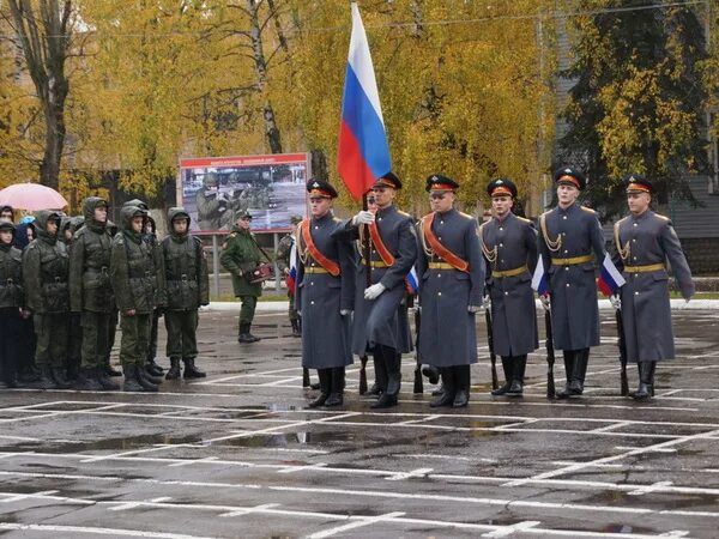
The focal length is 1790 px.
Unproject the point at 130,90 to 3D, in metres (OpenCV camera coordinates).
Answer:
(-5.96, -4.65, 46.41)

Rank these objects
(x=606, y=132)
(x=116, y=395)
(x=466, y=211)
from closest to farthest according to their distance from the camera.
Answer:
1. (x=116, y=395)
2. (x=606, y=132)
3. (x=466, y=211)

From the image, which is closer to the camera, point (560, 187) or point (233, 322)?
point (560, 187)

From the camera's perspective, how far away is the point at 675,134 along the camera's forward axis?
124 feet

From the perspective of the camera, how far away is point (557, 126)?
4638 cm

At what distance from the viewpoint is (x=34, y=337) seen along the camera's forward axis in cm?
1941

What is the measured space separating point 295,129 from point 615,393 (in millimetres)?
31703

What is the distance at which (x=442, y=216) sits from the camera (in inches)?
615

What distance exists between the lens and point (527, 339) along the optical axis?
16.1m

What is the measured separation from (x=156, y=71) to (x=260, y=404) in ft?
100

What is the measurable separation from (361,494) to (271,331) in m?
17.1

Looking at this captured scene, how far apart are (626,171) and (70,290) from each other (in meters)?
22.2

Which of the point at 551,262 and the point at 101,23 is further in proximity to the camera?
the point at 101,23

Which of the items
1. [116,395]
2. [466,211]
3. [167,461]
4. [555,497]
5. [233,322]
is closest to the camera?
[555,497]

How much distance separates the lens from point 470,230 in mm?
15461

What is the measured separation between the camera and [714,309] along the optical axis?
30328 millimetres

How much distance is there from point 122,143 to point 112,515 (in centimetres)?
4035

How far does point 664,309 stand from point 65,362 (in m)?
6.73

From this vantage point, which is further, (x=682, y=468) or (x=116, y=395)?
(x=116, y=395)

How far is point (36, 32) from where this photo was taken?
40.3 metres

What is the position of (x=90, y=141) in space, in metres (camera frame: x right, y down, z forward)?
(-7.81, -3.71, 51.91)

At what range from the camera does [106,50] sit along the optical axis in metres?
47.3

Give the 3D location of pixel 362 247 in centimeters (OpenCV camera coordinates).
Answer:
(3, -20, 1581)
